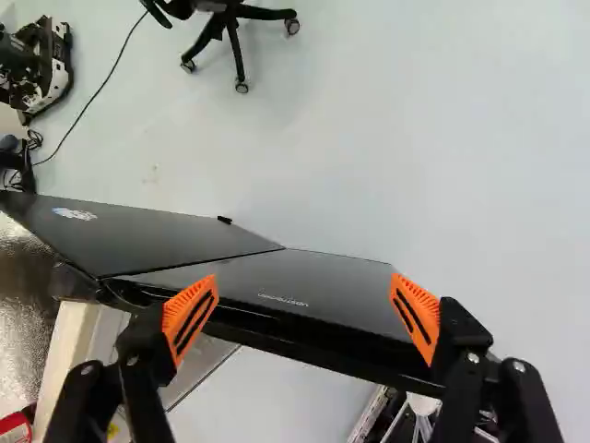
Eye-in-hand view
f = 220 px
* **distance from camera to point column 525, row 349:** 81.4 cm.
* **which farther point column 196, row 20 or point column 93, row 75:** Point column 93, row 75.
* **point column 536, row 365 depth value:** 80.1 cm.
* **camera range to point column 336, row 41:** 103.5 cm.
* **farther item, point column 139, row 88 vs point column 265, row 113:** Point column 139, row 88.
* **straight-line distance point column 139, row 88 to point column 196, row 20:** 52.3 cm.
